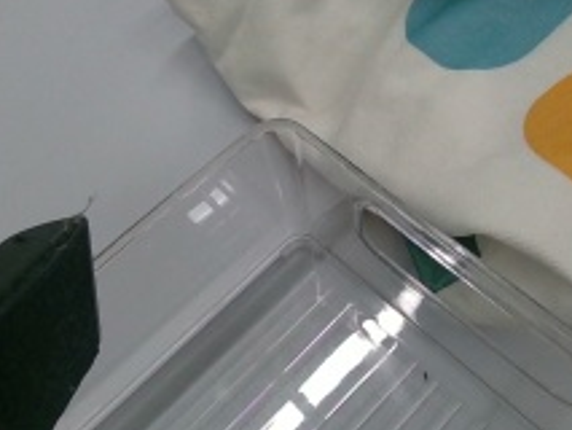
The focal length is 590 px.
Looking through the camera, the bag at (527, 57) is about 20.1 centimeters away.
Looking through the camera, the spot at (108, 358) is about 22.8 centimeters away.
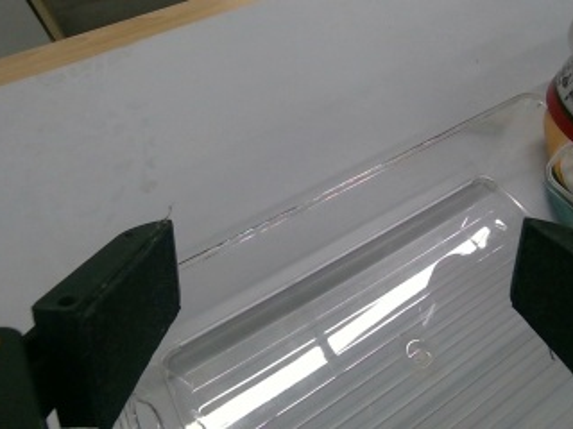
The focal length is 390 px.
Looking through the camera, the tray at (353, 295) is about 23.4 centimeters away.
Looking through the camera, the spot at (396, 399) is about 20.2 centimeters away.
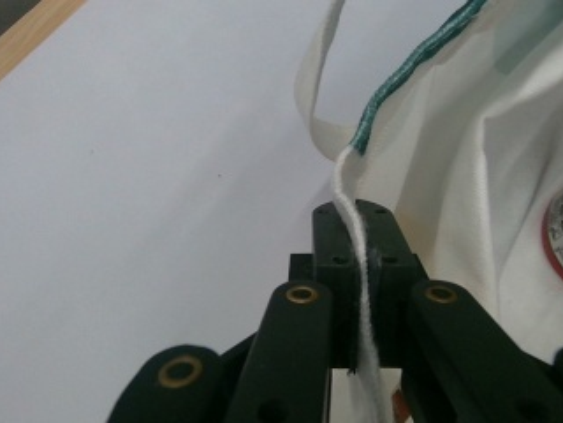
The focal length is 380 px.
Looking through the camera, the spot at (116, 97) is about 27.1 centimeters away.
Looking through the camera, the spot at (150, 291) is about 21.1 centimeters away.
